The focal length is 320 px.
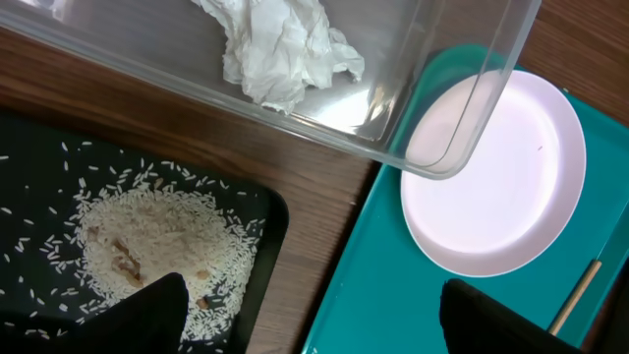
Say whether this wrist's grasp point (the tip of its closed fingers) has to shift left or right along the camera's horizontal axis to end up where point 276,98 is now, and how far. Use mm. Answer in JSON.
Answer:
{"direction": "left", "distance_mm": 24}

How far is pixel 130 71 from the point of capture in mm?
225

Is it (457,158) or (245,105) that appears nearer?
(457,158)

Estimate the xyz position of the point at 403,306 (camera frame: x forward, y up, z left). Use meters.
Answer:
(0.311, -0.126, -0.086)

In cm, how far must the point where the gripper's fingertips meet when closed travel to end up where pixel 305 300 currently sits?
21.3

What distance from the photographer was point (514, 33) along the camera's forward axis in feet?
0.56

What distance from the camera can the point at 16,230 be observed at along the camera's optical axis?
0.757 ft

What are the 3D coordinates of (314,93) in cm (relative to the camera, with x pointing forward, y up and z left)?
(25.5, 6.7, 0.0)

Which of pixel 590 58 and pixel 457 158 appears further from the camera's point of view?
pixel 590 58

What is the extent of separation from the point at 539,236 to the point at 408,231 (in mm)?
138

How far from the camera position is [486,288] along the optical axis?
327mm

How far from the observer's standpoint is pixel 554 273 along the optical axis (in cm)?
34.1

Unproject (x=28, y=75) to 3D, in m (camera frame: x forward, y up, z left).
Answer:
(0.218, 0.071, 0.197)

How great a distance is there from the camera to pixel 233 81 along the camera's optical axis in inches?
8.64

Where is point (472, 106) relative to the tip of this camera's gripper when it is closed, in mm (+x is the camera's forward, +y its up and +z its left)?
(86, 74, -90)

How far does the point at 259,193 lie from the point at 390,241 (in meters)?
0.13

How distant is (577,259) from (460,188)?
17.6 centimetres

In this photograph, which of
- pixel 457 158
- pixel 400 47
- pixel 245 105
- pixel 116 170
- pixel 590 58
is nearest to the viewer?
pixel 457 158

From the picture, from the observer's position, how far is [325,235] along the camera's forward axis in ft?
0.93

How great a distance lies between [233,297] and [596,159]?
1.260 feet

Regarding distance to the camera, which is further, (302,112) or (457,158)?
(302,112)

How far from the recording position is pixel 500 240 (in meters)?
0.32

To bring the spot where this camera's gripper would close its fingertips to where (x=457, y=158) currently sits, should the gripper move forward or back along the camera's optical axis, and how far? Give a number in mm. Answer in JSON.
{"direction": "forward", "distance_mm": 82}

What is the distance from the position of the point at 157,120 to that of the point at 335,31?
0.15m

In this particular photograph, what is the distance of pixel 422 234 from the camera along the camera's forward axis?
0.966ft

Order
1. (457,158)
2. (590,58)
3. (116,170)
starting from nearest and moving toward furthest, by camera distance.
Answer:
(457,158)
(116,170)
(590,58)

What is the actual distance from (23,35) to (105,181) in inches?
4.28
